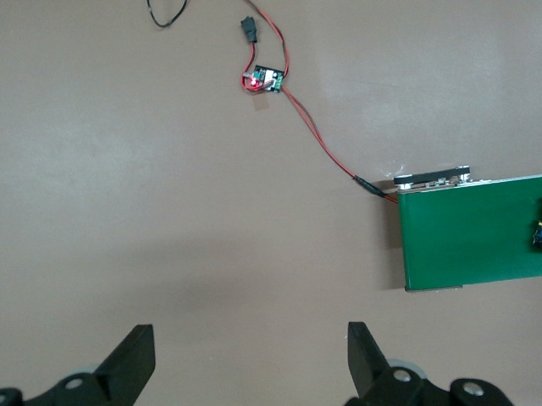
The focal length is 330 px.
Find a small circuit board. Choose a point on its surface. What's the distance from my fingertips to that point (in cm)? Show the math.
Where the fingertips would meet: at (253, 330), depth ≈ 16.4 cm
Small circuit board: at (264, 75), depth ≈ 53.2 cm
Ahead = object depth − fingertip depth = 53.2 − 16.4 = 36.8 cm
Right of the fingertips ≈ -0.4 cm
Down from the fingertips ≈ -27.6 cm
Straight-line distance = √(ahead² + right² + down²) = √(36.8² + (-0.4)² + (-27.6)²) = 46.0 cm
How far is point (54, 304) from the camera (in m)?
0.609
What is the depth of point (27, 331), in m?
0.619
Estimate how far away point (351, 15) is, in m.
0.520
